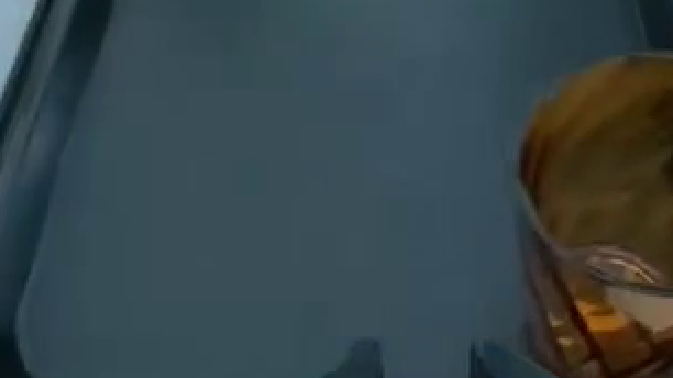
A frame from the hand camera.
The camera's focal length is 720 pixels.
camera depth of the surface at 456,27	15.5 in.
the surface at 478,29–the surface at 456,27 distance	0.5 in.
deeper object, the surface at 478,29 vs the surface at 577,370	The surface at 478,29.
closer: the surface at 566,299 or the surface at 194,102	The surface at 566,299.
